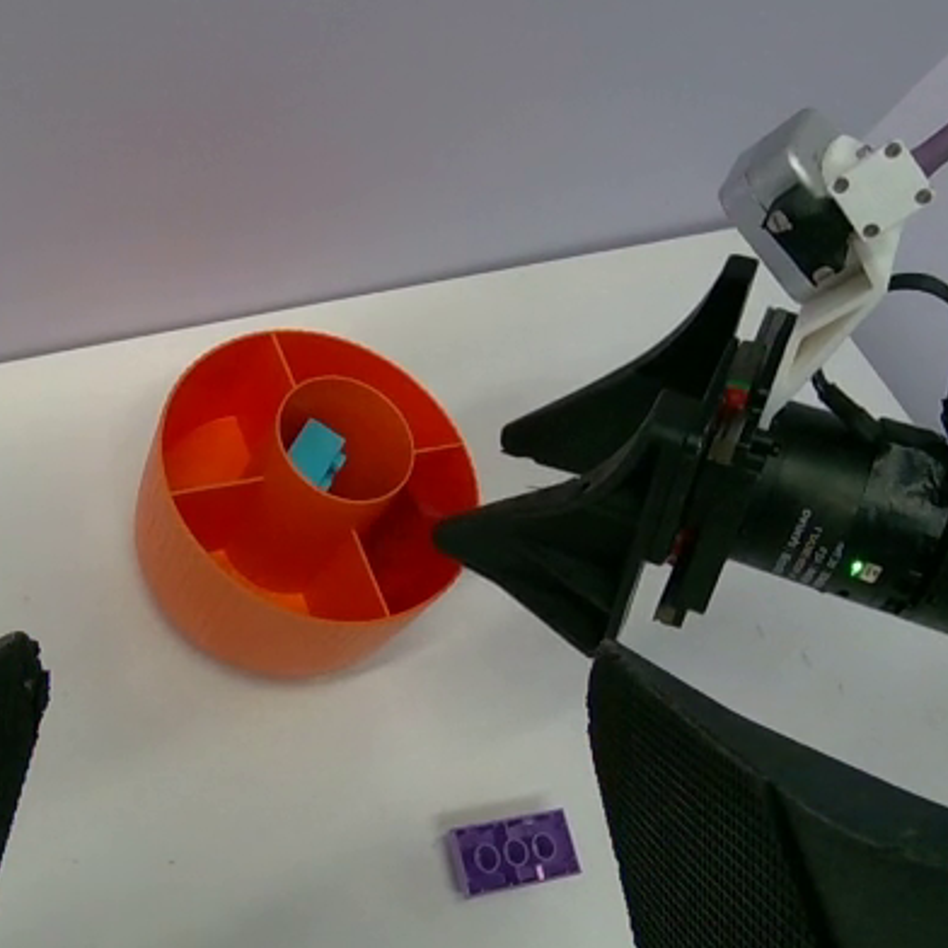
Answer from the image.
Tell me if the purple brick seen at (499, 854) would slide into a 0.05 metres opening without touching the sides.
Yes.
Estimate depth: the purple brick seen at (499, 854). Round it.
The distance between the lens and the purple brick seen at (499, 854) is 18 inches.
